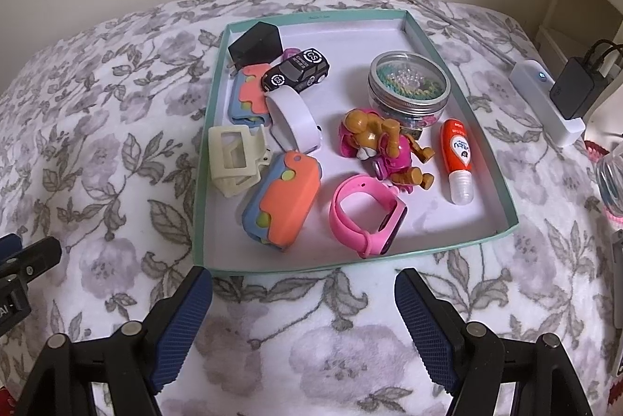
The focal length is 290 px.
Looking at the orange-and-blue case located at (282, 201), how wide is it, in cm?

The orange-and-blue case located at (282, 201): about 4.1 cm.

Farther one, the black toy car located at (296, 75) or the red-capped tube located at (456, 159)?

The black toy car is deeper.

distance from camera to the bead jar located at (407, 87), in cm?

Somewhere near 20.4 cm.

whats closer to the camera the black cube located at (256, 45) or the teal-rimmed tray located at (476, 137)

The teal-rimmed tray is the nearer one.

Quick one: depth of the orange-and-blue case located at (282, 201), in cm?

Around 19.5 cm.

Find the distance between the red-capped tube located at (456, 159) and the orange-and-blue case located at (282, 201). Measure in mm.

It comes to 139 mm.

